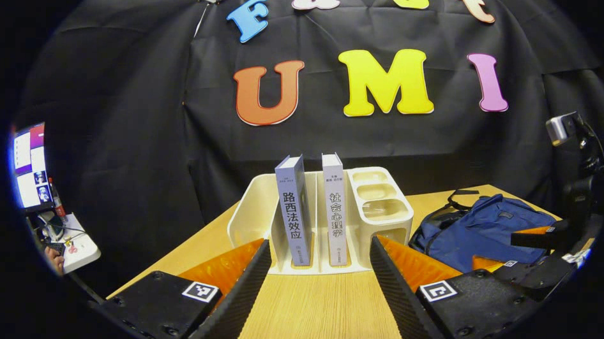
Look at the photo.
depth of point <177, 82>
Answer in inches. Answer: The camera is 27.2 inches from point <177, 82>.
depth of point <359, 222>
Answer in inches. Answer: The camera is 13.3 inches from point <359, 222>.
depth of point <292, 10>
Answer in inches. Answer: The camera is 24.5 inches from point <292, 10>.
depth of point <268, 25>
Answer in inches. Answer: The camera is 25.7 inches from point <268, 25>.
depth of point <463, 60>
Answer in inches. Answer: The camera is 18.8 inches from point <463, 60>.
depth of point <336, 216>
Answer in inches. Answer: The camera is 13.0 inches from point <336, 216>.
